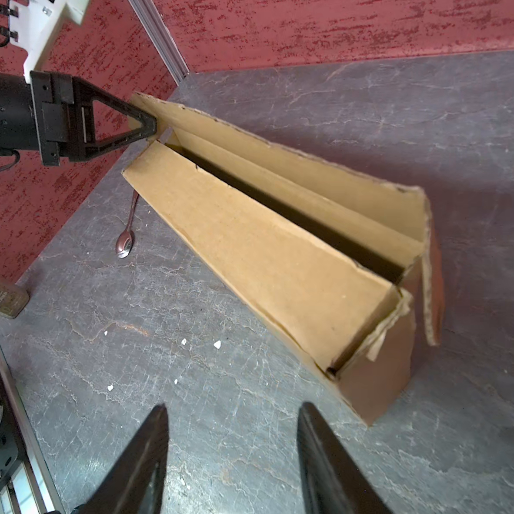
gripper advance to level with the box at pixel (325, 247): 0.08 meters
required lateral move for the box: right
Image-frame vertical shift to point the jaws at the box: up
